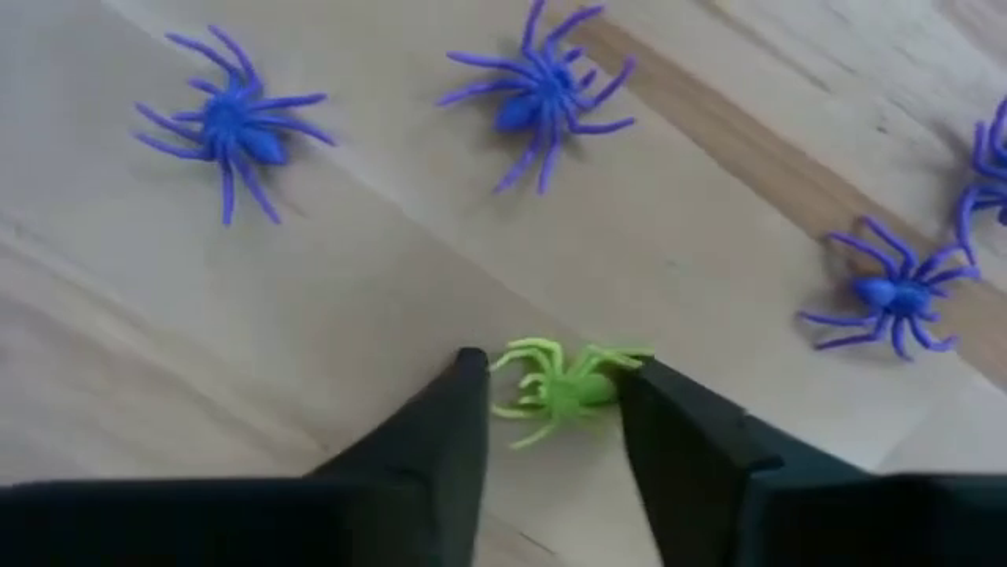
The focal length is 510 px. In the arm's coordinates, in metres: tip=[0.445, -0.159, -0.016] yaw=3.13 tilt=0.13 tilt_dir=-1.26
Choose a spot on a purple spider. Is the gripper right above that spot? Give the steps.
Purple spider: at (546, 101)
Spot straight below the gripper: (562, 369)
Offset right in the image ≈ -0.005 m
Offset up in the image ≈ 0.053 m
Image right, in the arm's axes = (cos(yaw), sin(yaw)) = (cos(3.13), sin(3.13)) = (-1.000, 0.012)
Image up, in the arm's axes = (-sin(yaw), cos(yaw)) = (-0.012, -1.000)
Move = offset right × image right + offset up × image up = -0.005 × (-1.000, 0.012) + 0.053 × (-0.012, -1.000) = (0.004, -0.053) m
Target = tip + move = (0.445, -0.159) + (0.004, -0.053) = (0.449, -0.212) m
Distance to move = √(0.004² + (-0.053)²) = 0.053 m
Lined up (within 0.02 m)? 0.053 ≥ 0.02, so no
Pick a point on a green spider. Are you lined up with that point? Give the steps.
Green spider: at (571, 391)
Spot straight below the gripper: (562, 369)
Offset right in the image ≈ 0.002 m
Offset up in the image ≈ -0.005 m
Image right, in the arm's axes = (cos(yaw), sin(yaw)) = (cos(3.13), sin(3.13)) = (-1.000, 0.012)
Image up, in the arm's axes = (-sin(yaw), cos(yaw)) = (-0.012, -1.000)
Move = offset right × image right + offset up × image up = 0.002 × (-1.000, 0.012) + (-0.005) × (-0.012, -1.000) = (-0.002, 0.005) m
Target = tip + move = (0.445, -0.159) + (-0.002, 0.005) = (0.443, -0.154) m
Distance to move = √((-0.002)² + 0.005²) = 0.005 m
Lined up (within 0.02 m)? 0.005 < 0.02, so yes
